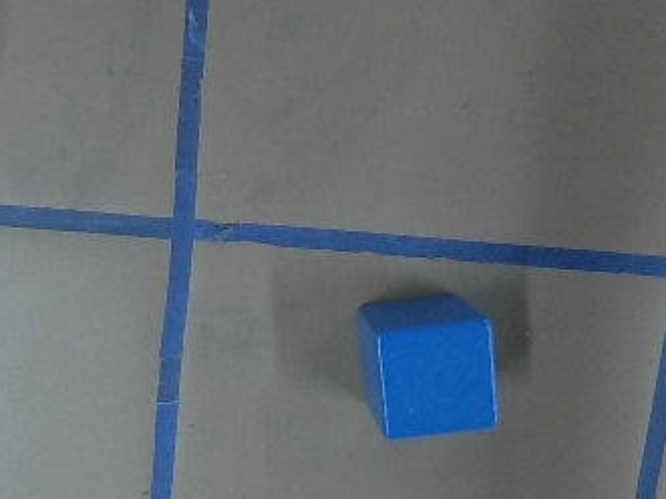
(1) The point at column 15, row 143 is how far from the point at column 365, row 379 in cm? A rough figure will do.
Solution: 19 centimeters
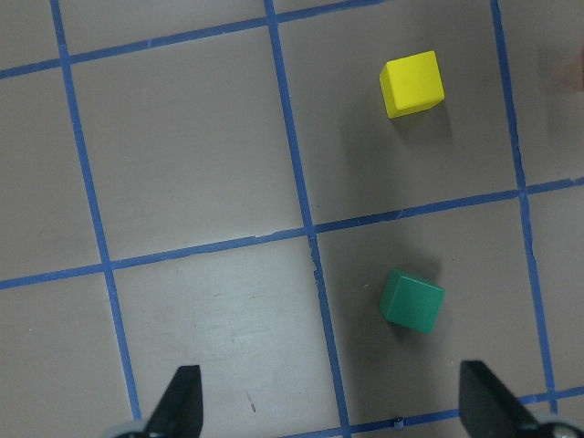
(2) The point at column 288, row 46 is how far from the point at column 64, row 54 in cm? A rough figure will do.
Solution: 25 centimeters
